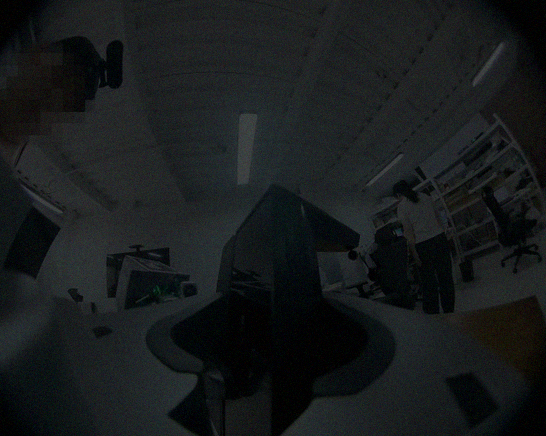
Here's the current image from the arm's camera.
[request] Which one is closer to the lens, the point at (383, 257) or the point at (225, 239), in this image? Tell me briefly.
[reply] Should be the point at (383, 257).
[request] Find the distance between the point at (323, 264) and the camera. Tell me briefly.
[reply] Roughly 2.14 metres.
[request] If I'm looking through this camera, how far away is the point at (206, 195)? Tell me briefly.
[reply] I'd say 2.78 metres.
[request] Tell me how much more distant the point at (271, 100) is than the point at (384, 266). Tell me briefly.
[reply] The point at (271, 100) is 0.35 metres farther back.
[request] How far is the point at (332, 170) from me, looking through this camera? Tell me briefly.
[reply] It's 3.04 metres away.
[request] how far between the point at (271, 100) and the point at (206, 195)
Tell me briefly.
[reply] Best guess: 2.15 metres.
